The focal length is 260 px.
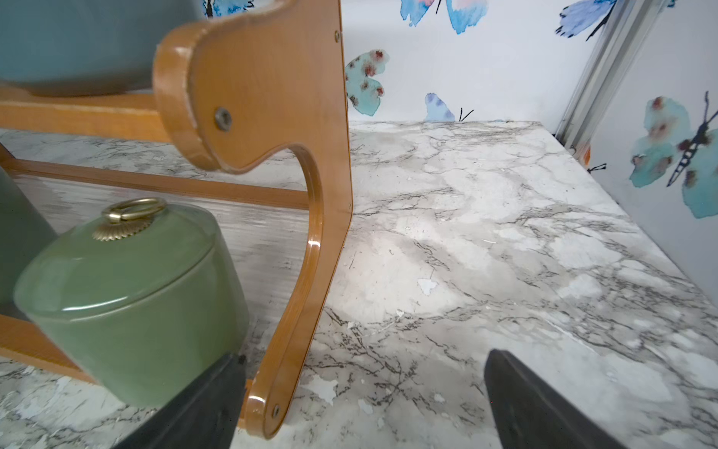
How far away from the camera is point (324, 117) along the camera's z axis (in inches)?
6.03

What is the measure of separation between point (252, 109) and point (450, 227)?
223 mm

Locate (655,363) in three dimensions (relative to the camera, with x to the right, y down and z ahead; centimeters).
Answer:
(19.7, 8.6, 17.0)

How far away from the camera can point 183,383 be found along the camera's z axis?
129 mm

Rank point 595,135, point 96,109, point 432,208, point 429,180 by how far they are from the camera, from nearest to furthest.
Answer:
point 96,109, point 432,208, point 429,180, point 595,135

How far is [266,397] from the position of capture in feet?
0.420

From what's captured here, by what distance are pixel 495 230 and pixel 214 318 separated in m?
0.250

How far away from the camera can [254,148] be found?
0.091 m

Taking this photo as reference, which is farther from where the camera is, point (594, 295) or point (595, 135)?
point (595, 135)

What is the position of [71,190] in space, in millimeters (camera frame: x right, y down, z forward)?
(-361, -40, 321)

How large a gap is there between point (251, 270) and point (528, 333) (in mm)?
226

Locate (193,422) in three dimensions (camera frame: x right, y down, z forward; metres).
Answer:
(-0.046, 0.051, 0.072)

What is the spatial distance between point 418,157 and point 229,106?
31.3cm

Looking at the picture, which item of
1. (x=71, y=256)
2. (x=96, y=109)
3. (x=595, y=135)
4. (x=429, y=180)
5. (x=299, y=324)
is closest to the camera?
(x=96, y=109)

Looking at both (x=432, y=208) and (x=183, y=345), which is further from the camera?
(x=432, y=208)

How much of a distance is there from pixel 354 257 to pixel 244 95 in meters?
0.174

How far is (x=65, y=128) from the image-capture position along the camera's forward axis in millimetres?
85

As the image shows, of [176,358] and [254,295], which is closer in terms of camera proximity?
[176,358]

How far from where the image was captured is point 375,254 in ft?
0.794

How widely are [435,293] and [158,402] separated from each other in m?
0.186

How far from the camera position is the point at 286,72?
4.20 inches

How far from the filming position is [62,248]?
0.111 metres

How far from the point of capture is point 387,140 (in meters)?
0.398
